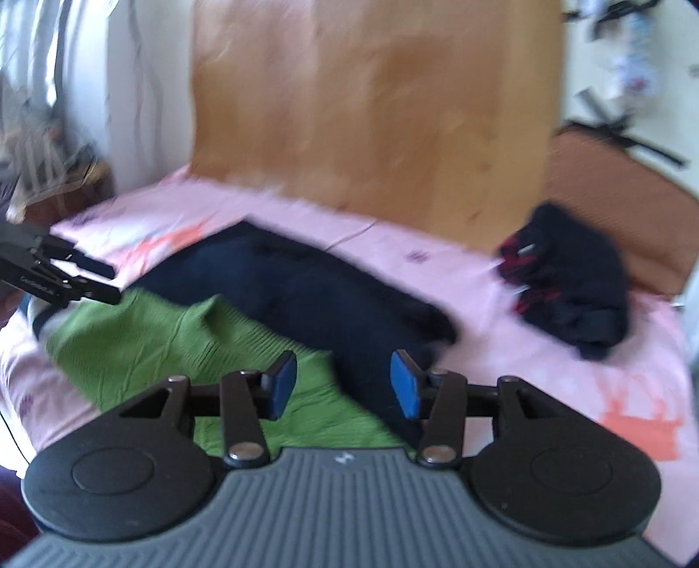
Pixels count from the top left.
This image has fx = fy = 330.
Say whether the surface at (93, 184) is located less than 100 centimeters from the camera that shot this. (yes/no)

yes

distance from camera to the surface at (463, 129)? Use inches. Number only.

15.3

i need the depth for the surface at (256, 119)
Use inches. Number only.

19.6

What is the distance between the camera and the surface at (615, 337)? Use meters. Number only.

0.245

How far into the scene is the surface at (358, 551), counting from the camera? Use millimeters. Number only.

35

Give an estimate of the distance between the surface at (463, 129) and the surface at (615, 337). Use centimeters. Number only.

32.7

